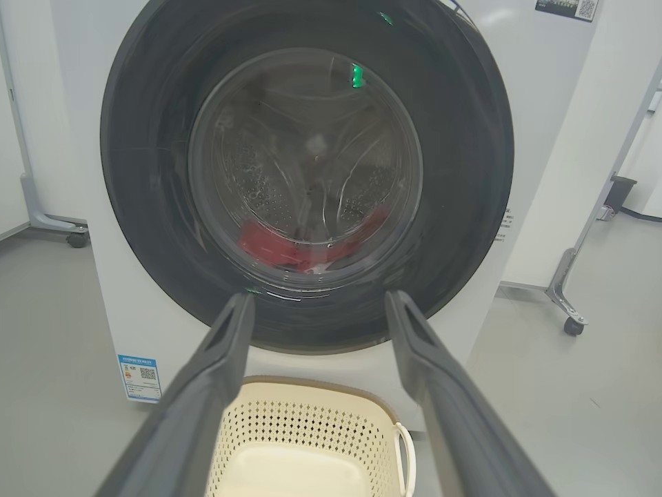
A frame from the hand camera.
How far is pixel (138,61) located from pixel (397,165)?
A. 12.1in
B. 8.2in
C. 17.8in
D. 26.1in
A
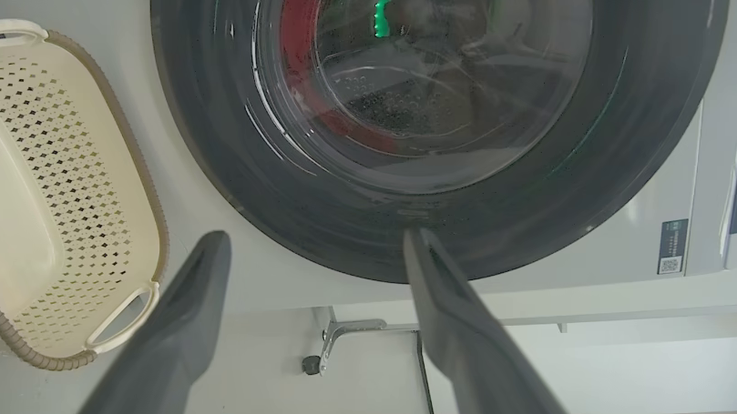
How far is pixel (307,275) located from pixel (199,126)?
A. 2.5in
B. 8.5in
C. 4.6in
B
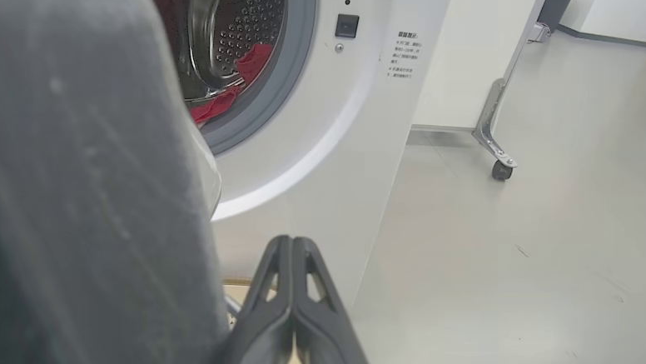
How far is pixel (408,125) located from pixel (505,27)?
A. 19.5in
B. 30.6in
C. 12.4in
B
